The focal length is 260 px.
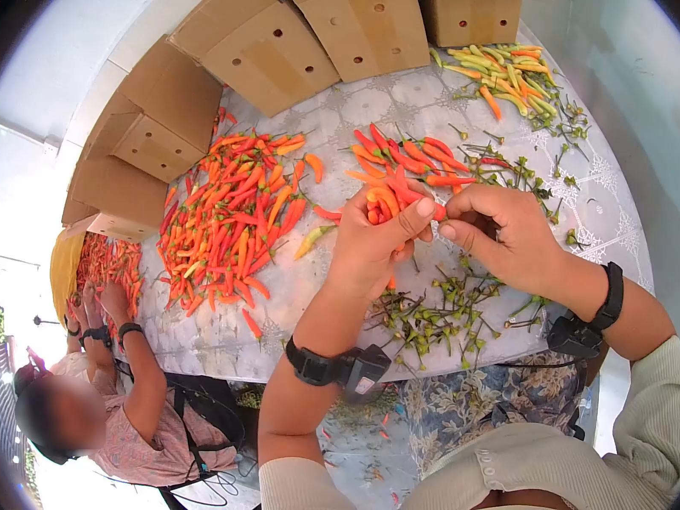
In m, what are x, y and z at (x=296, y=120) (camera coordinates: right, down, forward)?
(-0.077, -0.229, 0.399)

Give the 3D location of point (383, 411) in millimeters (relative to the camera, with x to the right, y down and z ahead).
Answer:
(171, 640, 920)

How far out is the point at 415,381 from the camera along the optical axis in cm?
51.4

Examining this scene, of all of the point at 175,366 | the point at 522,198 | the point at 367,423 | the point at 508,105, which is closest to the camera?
the point at 522,198

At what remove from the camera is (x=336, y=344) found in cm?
23.7

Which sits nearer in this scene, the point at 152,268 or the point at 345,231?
the point at 345,231

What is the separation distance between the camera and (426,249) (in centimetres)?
28.1

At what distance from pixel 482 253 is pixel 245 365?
0.337m

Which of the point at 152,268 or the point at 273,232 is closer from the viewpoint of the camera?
the point at 273,232

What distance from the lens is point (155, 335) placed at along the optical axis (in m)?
0.452

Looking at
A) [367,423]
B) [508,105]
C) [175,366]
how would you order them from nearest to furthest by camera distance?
[508,105] → [175,366] → [367,423]

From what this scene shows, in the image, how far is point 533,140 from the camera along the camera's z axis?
24.3 centimetres

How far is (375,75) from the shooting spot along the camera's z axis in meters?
0.348

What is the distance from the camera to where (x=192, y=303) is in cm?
39.7

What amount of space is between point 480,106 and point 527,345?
1.018 feet

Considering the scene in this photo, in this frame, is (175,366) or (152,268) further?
(152,268)

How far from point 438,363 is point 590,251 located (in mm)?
227

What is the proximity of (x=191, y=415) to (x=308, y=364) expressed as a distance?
0.600 meters

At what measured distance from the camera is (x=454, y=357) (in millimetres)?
243

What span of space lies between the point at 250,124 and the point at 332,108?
0.180 meters

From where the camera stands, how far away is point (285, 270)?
34.3cm

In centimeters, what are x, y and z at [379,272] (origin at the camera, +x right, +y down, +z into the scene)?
(3.2, 1.4, 21.1)

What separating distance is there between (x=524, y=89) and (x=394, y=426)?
114.0 cm
